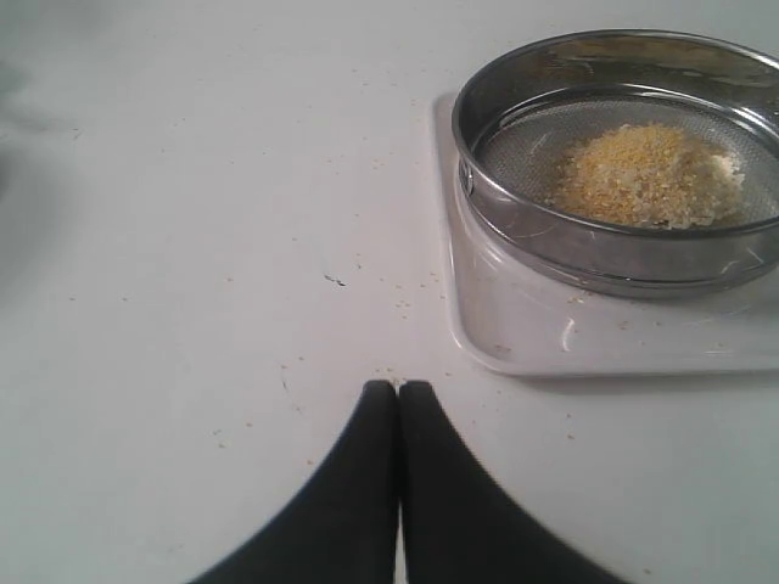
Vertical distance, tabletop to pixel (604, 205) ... 1.8 cm
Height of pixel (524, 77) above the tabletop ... 3.6 cm
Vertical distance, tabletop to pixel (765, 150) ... 1.6 cm
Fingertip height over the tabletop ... 12.5 cm
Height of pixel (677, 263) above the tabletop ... 3.4 cm
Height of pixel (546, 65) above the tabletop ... 4.0 cm
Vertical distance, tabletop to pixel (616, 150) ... 2.7 cm
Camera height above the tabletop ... 23.1 cm
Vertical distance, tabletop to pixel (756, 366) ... 0.0 cm
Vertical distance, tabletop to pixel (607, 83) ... 2.2 cm
